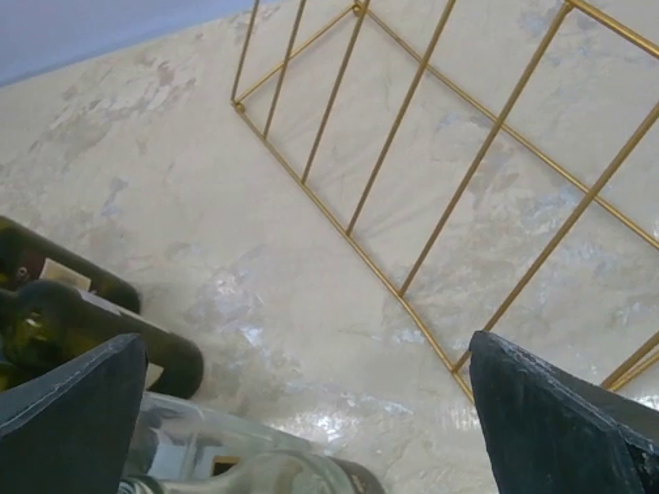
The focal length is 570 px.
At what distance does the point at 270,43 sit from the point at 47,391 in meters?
0.71

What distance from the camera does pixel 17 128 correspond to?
872mm

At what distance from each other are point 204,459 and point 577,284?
0.33 m

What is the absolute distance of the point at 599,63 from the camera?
0.56m

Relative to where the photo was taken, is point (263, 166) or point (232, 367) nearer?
point (232, 367)

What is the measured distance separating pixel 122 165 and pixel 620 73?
1.927ft

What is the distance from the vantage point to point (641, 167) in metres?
0.51

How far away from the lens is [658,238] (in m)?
0.48

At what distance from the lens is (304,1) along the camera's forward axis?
724 millimetres

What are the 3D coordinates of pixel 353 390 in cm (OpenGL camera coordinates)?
(2.2, -13.1, -51.6)

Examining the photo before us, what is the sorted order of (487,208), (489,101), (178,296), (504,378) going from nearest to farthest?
1. (504,378)
2. (487,208)
3. (489,101)
4. (178,296)

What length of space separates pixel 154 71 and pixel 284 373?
49.4 cm

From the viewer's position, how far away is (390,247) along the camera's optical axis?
0.56m

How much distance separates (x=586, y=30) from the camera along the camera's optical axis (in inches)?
22.89

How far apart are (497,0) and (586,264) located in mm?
322

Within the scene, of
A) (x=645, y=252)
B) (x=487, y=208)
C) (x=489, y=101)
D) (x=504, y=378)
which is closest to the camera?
(x=504, y=378)

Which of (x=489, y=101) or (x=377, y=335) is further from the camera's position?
(x=489, y=101)

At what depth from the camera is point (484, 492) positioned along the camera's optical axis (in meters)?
0.44

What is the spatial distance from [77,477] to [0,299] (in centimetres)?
34.3

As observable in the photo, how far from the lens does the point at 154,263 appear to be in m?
0.66

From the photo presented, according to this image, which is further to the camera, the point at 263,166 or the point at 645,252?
the point at 263,166

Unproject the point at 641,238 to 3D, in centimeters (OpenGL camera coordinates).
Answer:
(25.9, 0.7, -48.1)

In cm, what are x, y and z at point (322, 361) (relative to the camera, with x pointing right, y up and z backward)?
(-0.7, -10.9, -53.8)
